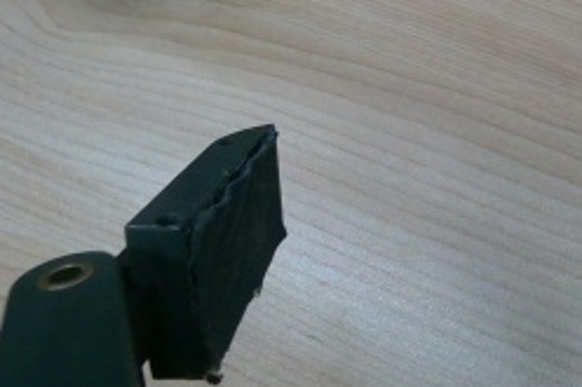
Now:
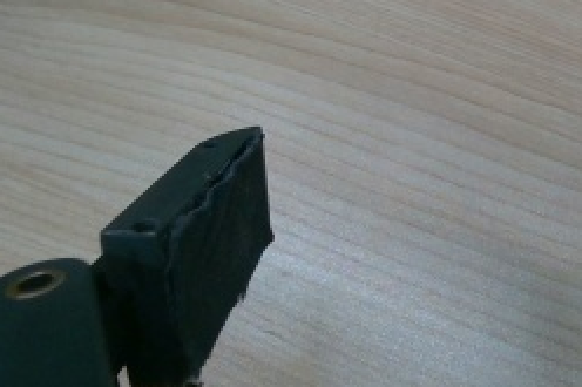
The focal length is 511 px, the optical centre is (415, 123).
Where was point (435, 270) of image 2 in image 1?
[459, 284]
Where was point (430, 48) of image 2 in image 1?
[455, 73]
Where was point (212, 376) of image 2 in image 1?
[260, 375]
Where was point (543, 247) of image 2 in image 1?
[558, 264]
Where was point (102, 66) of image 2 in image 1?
[155, 89]
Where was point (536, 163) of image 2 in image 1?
[553, 184]
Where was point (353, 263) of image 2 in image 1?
[385, 276]
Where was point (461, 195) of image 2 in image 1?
[483, 214]
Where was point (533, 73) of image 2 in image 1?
[552, 99]
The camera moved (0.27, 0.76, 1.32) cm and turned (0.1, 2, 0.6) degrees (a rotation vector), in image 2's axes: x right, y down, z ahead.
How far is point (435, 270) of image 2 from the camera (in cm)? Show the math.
Match in image 1: (459, 284)
Lens distortion: small
Without the rotation = (459, 284) rotated by (-0.1, -2, -0.6) degrees = (443, 284)
Shift in y = 284 − 270 = 14 px
Pixels from centre = 284 − 123 = 161 px
Depth = (focal length × move down − pixels from centre × move ahead) / shift = (511 × 0.76 − 161 × 1.32) / 14 = (388.36 − 212.52) / 14 = 175.84 / 14 = 12.6 cm
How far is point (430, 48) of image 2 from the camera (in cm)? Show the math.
Match in image 1: (455, 73)
Lens distortion: small
Without the rotation = (455, 73) rotated by (-0.1, -2, -0.6) degrees = (437, 74)
Shift in y = 74 − 48 = 26 px
Pixels from centre = 74 − 123 = -49 px
Depth = (focal length × move down − pixels from centre × move ahead) / shift = (511 × 0.76 − (-49) × 1.32) / 26 = (388.36 − (-64.68)) / 26 = 453.04 / 26 = 17.4 cm
